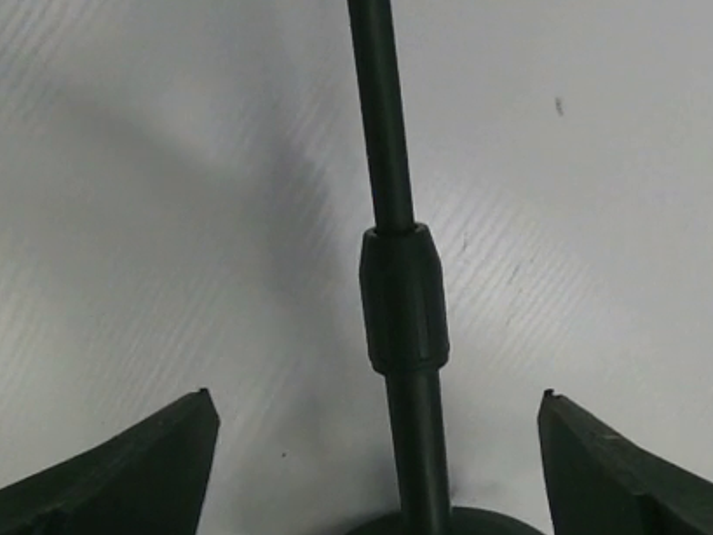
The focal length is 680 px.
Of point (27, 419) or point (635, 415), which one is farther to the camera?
point (635, 415)

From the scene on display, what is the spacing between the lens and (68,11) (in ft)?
0.668

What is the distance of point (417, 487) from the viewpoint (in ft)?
0.696

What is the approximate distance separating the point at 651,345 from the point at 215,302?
0.649 feet

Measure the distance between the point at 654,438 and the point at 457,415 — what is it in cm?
11.5

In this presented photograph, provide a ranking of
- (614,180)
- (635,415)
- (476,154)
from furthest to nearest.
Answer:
1. (635,415)
2. (614,180)
3. (476,154)

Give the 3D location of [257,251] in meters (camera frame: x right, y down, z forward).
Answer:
(-0.034, -0.005, 0.238)

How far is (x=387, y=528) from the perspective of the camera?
0.267m

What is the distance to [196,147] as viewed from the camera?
22.3cm

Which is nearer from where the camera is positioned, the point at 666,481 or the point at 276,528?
the point at 666,481

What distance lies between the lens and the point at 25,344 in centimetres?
22.3

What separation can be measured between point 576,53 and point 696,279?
0.123 m

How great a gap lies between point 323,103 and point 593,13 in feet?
0.353

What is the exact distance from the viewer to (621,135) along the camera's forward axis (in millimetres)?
269

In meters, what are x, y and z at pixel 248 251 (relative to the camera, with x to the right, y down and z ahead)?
(-0.036, -0.005, 0.237)

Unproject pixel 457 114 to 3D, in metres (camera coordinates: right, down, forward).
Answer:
(0.036, -0.054, 0.247)

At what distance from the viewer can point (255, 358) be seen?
248mm

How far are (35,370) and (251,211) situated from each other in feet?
0.285

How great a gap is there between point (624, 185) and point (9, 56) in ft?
0.727

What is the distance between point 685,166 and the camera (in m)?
0.283

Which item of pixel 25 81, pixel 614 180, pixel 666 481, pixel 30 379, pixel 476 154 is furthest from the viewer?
pixel 614 180

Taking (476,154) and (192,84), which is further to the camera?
(476,154)

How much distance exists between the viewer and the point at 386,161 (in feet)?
0.611
